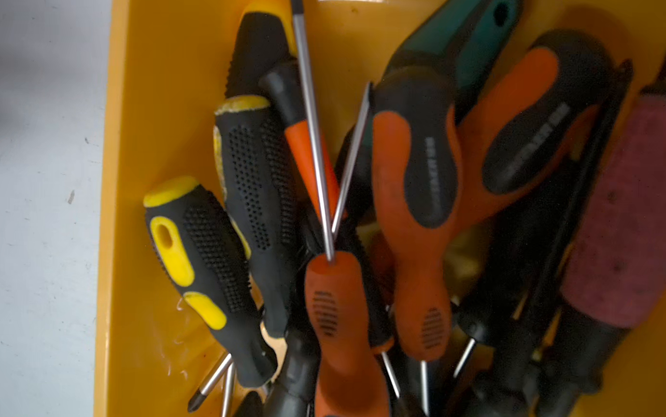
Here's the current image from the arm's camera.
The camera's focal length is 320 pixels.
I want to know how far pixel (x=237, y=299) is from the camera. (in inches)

4.5in.

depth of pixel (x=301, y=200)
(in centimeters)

11.4cm.

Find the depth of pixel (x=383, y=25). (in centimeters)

13.2cm.

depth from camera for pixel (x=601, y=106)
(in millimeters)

98mm.

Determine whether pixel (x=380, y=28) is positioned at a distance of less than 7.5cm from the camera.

No.

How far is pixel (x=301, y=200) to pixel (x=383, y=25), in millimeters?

74mm.

